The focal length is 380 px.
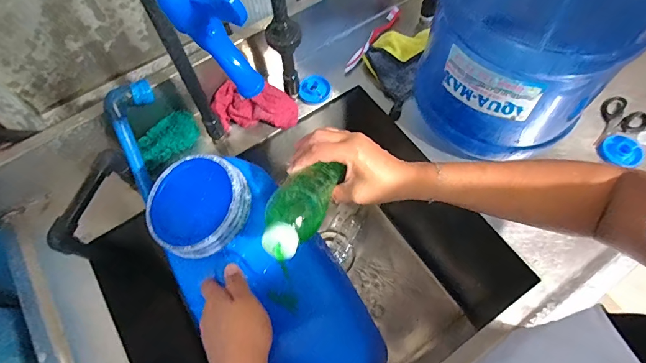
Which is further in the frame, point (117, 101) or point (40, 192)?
point (40, 192)

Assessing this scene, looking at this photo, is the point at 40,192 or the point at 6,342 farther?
the point at 6,342

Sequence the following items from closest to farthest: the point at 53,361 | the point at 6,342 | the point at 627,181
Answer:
the point at 627,181 → the point at 53,361 → the point at 6,342

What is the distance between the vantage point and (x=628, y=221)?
36.8cm

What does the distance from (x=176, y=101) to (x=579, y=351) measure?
599 mm

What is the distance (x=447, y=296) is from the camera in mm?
844

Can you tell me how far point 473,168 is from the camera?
0.41m

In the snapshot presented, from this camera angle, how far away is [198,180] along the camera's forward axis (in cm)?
45.2

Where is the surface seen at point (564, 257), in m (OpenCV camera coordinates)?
(0.338, 0.107, 0.531)

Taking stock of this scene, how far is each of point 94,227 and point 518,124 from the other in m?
0.81

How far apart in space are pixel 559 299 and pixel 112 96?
678 mm

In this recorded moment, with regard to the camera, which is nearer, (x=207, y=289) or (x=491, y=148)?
(x=207, y=289)

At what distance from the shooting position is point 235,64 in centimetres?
25.8

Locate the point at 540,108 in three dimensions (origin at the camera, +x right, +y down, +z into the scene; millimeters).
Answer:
(272, -92, 475)

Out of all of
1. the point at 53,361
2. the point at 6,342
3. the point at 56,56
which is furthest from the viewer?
the point at 6,342

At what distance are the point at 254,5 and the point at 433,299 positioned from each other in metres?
0.69

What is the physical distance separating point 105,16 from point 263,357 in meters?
0.57

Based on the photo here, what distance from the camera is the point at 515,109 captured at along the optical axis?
47.3 centimetres

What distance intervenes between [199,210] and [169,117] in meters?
0.25

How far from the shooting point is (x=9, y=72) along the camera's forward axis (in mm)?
581

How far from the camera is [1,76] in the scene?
22.74 inches

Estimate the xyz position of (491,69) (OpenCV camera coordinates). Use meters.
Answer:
(0.197, -0.131, 0.443)

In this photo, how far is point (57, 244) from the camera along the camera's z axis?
20.16 inches
